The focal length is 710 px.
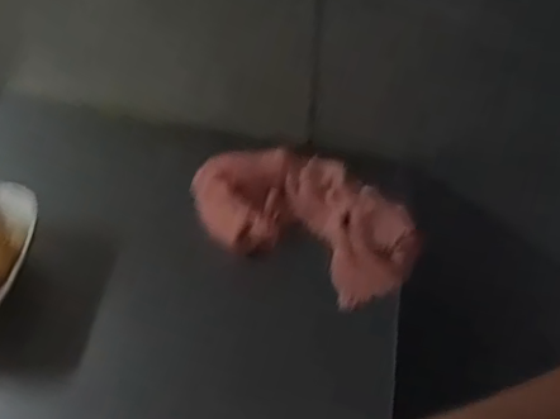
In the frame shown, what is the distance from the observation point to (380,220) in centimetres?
60.4

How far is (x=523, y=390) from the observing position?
370mm

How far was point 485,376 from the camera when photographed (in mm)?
754

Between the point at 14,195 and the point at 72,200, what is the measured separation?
177mm

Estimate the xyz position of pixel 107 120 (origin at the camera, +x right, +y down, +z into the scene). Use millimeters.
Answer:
(-176, -90, 730)

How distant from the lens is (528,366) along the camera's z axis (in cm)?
74.3

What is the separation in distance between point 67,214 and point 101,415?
11.25 inches

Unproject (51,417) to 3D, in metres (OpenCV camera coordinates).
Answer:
(-0.159, 0.145, 0.497)

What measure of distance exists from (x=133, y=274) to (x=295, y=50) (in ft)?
0.952

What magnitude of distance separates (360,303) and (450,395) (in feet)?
0.874

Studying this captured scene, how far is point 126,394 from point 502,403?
283mm

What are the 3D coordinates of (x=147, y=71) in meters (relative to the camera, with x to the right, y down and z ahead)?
(-0.138, -0.145, 0.751)

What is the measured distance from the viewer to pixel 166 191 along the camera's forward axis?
733 millimetres

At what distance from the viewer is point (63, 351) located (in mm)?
531

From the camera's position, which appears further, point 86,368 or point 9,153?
point 9,153

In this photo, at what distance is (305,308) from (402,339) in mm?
222

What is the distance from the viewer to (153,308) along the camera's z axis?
1.859 feet

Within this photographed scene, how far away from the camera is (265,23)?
701 millimetres

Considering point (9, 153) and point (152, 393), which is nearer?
point (152, 393)

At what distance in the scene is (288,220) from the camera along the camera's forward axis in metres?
0.618
